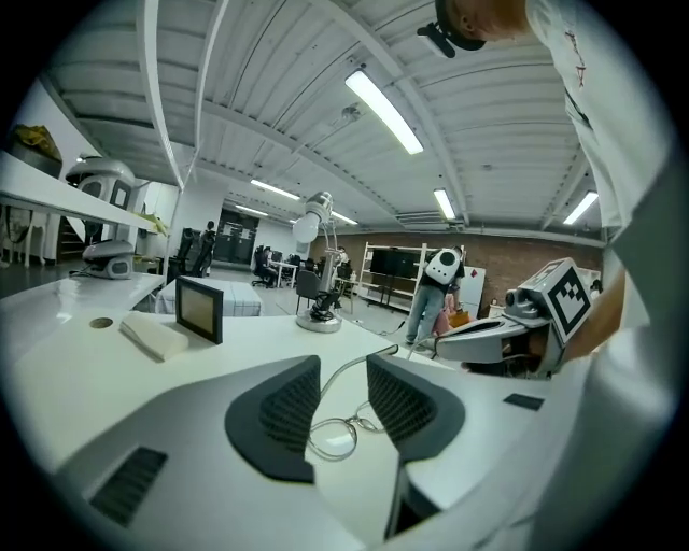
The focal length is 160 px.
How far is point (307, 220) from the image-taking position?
294mm

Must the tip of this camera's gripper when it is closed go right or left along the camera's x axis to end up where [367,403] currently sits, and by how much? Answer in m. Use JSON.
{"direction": "right", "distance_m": 0.033}

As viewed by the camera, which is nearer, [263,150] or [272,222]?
[263,150]

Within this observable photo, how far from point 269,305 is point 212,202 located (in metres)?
3.496

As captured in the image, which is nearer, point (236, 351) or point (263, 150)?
point (236, 351)

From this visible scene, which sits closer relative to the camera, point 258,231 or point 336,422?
point 336,422

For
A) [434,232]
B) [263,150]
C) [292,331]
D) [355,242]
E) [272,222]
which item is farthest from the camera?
[355,242]

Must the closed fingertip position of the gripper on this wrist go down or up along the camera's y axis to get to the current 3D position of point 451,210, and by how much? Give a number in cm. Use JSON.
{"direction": "up", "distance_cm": 128.6}

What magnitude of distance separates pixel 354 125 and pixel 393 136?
1.810ft

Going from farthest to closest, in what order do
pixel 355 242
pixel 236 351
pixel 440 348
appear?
pixel 355 242, pixel 236 351, pixel 440 348

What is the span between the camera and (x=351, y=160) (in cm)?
257.6

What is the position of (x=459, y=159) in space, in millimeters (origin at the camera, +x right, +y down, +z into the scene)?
(1774, -1695, 1830)

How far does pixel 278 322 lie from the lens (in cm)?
45.7

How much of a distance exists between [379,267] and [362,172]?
2574mm

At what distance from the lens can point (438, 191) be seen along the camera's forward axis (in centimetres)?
230.7

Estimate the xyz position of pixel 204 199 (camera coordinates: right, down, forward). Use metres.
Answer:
(-3.771, -1.999, 3.451)

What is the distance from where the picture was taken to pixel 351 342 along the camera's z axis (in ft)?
1.380

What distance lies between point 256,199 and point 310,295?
407.1cm

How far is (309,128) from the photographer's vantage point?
1.891 m

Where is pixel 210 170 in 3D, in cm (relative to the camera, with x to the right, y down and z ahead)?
(-300.2, -234.0, 275.5)

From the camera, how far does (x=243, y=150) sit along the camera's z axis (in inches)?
94.29

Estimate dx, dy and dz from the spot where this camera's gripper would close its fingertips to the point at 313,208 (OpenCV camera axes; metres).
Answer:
(-0.061, -0.177, 0.189)

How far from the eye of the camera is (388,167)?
255.0 centimetres

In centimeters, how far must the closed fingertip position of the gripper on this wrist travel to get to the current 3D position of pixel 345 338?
35.8

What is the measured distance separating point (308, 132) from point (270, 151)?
0.956 meters

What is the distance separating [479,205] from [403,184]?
1802mm

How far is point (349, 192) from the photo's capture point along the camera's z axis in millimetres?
3762
